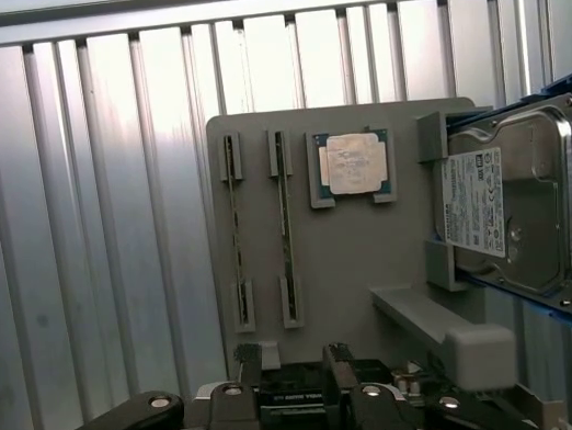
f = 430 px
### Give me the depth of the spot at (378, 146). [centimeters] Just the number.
31.9

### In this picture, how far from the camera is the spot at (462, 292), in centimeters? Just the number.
34.3

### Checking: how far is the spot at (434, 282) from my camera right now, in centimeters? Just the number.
32.6

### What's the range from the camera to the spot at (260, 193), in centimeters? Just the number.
32.5

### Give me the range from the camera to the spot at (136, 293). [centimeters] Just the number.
33.1

